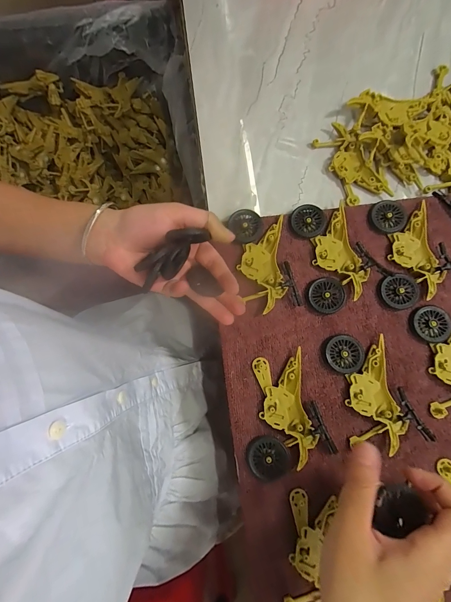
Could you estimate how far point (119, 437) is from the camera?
24.5 cm

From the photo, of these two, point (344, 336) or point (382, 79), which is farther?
point (382, 79)

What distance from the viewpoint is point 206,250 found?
10.87 inches

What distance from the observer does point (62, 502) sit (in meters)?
0.175

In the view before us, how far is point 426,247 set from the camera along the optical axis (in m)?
0.313

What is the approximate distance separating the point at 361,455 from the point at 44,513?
0.644 feet

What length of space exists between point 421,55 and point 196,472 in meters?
0.584

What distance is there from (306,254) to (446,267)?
0.139 m

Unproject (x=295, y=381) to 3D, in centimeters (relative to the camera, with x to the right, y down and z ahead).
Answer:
(6.8, 7.9, 29.2)

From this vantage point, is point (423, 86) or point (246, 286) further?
point (423, 86)

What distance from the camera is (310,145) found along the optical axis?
347 mm

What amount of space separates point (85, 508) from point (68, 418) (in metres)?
0.054

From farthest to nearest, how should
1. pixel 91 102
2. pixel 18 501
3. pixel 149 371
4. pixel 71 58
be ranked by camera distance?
pixel 91 102, pixel 71 58, pixel 149 371, pixel 18 501

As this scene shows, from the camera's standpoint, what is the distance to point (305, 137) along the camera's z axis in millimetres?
349

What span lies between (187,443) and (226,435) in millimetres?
68

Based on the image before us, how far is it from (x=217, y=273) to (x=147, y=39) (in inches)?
19.53

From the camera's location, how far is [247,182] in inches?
13.33

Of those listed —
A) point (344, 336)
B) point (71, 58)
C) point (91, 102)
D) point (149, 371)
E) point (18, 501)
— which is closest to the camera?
point (18, 501)

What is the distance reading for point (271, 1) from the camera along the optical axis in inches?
15.01

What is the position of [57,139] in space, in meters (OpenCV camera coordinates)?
(-0.337, -0.325, 0.583)

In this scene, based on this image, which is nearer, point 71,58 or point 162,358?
point 162,358

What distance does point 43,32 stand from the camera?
48.9 cm

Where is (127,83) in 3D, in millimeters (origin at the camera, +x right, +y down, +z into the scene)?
(-197, -440, 584)
